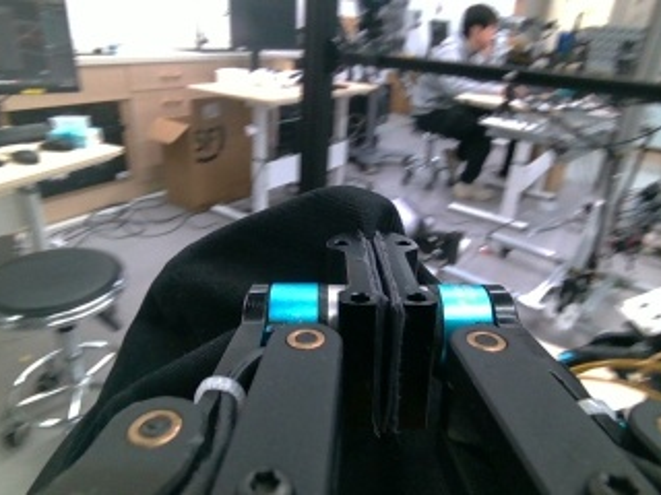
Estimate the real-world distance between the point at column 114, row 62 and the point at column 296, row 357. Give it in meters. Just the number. 2.769
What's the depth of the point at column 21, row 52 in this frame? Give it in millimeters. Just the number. 1457
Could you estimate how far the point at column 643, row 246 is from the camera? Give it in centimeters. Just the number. 261.4
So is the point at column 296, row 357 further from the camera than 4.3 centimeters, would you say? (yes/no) Yes.
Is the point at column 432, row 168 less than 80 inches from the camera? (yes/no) No.
